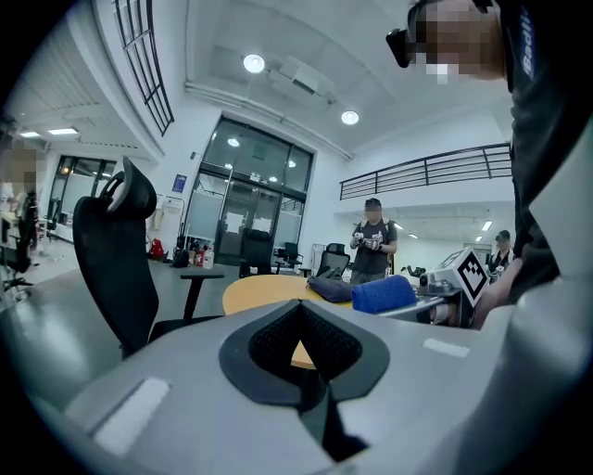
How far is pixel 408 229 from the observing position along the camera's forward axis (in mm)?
4349

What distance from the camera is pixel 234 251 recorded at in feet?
12.326

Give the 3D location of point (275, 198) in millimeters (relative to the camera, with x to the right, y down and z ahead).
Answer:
(-735, -1107, 4317)

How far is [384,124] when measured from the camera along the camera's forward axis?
3323mm

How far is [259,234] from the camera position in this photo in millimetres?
2344

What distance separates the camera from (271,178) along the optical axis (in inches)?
167.88

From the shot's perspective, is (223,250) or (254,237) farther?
(223,250)

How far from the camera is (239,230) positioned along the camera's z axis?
3.805 m

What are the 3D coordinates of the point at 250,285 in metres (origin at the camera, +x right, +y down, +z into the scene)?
(-0.312, 0.333, 0.849)

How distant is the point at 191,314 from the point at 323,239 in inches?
179.41

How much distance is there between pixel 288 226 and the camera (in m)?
4.647

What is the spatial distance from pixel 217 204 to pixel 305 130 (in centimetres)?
364.1

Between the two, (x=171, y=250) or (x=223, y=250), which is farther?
(x=223, y=250)

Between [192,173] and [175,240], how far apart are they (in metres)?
1.695

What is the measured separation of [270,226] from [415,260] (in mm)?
5360

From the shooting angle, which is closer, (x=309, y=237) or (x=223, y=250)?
(x=223, y=250)

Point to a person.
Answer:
[372,240]

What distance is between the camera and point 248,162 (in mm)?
3891
